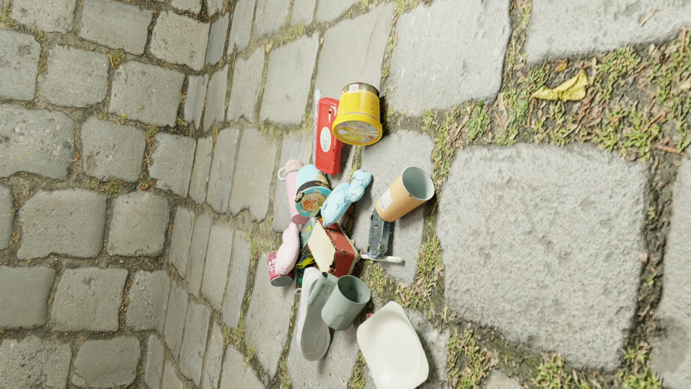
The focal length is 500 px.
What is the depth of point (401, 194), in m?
0.98
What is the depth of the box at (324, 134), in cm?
131.6
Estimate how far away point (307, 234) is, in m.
1.40
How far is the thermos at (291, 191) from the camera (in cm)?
146.1
